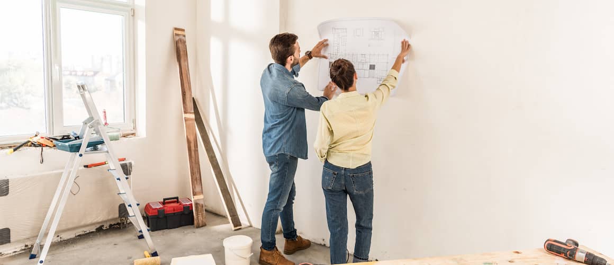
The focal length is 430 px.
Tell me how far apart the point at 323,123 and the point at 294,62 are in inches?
29.5

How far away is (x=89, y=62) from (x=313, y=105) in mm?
2197

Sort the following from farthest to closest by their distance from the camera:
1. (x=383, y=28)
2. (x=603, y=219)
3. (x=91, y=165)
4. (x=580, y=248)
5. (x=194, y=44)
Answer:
(x=194, y=44) → (x=91, y=165) → (x=383, y=28) → (x=603, y=219) → (x=580, y=248)

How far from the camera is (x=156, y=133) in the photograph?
4.04m

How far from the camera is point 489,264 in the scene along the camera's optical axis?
173cm

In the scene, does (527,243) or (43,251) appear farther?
(43,251)

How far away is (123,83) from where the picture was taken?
13.0 ft

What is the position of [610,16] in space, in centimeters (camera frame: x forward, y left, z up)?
(207, -145, 55)

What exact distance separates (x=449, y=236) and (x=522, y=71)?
3.56 feet

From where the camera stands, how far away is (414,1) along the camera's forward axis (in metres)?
2.73

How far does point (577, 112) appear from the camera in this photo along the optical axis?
2205 millimetres

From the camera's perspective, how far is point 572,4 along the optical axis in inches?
85.7

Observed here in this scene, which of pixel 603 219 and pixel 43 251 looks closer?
pixel 603 219

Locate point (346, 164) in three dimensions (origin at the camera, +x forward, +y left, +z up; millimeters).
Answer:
(2486, -226, -184)

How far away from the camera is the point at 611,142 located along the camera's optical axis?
6.95 feet

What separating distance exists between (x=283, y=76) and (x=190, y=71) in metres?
1.72

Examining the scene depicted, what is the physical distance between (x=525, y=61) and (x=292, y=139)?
4.79ft

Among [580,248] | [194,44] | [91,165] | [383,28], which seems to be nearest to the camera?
[580,248]

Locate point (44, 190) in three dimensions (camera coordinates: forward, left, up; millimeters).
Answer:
(3246, 1964, -434)

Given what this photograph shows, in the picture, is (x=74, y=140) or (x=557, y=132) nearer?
(x=557, y=132)

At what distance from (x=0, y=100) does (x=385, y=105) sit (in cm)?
285

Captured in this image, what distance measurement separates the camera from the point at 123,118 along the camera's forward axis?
400 cm

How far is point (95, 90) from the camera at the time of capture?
380 cm
